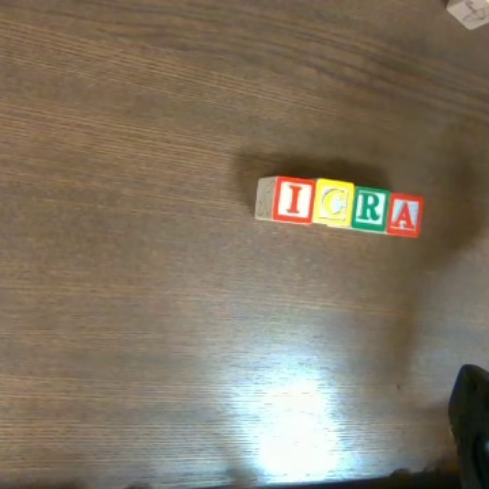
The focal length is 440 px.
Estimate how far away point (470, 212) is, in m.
0.381
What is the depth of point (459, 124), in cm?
36.9
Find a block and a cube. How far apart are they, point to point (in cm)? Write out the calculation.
Block: at (333, 196), depth ≈ 30.2 cm
Cube: at (284, 194), depth ≈ 29.3 cm
Gap across the image ≈ 3.5 cm
Depth gap = 30.2 - 29.3 = 0.9 cm
Straight-line distance = sqrt(gap across the image^2 + depth gap^2) = sqrt(3.5^2 + 0.9^2) = 3.6 cm
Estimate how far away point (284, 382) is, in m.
0.340
